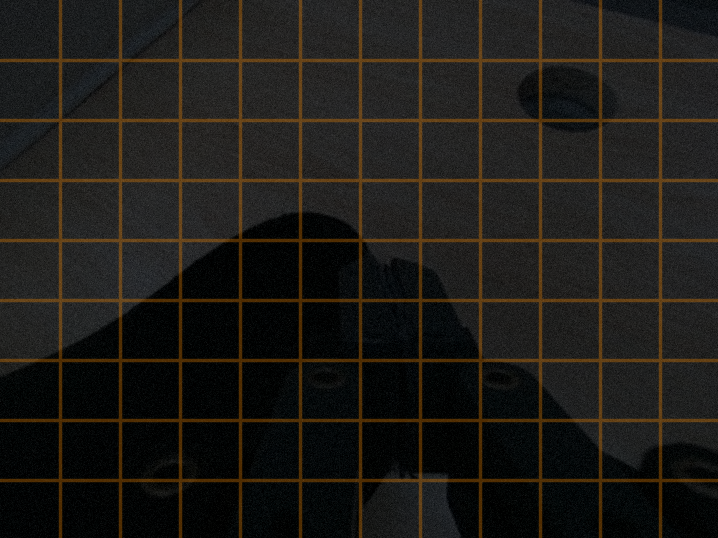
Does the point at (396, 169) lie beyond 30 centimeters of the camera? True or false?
false

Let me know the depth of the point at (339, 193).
around 22.7 centimeters

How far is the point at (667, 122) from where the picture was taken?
around 24.4 centimeters

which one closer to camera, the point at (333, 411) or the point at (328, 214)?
the point at (333, 411)

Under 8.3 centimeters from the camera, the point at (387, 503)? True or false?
false

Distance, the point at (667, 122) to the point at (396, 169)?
around 13.7 centimeters

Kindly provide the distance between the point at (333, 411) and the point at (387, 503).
around 11.3 centimeters

